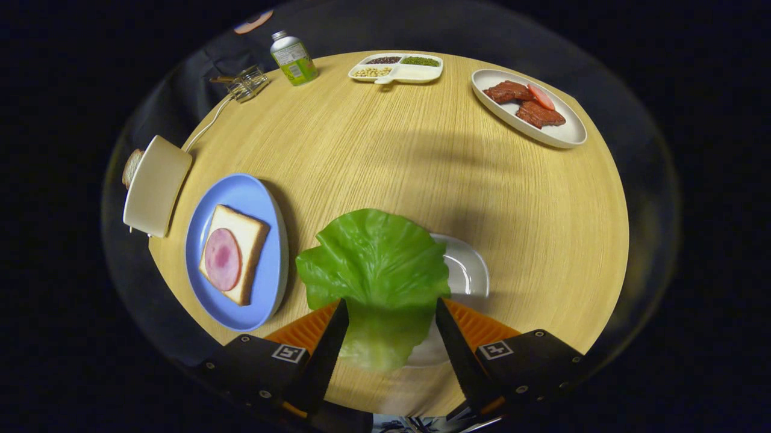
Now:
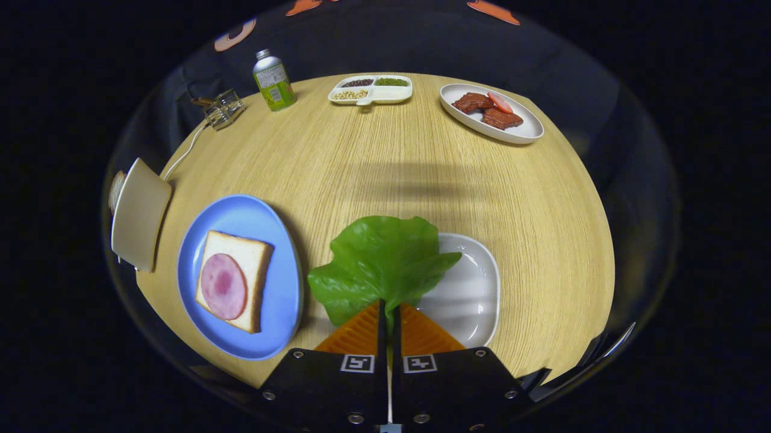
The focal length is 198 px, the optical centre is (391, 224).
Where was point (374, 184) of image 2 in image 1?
[376, 171]
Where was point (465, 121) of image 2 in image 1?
[496, 111]
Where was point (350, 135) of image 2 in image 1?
[363, 114]
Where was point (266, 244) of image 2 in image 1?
[263, 224]
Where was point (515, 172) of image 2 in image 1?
[542, 176]
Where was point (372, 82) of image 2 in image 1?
[399, 59]
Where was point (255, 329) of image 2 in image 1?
[244, 302]
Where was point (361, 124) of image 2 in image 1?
[378, 103]
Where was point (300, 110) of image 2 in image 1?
[320, 86]
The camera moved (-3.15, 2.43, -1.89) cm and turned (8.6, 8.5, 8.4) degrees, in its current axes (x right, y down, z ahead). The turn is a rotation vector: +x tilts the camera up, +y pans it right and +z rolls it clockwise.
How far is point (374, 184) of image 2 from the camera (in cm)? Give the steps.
Match in image 1: (376, 171)
Lens distortion: too large to triangulate
Depth ≈ 21.7 cm
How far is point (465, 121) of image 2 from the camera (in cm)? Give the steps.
Match in image 1: (496, 111)
Lens distortion: too large to triangulate
Depth ≈ 23.6 cm
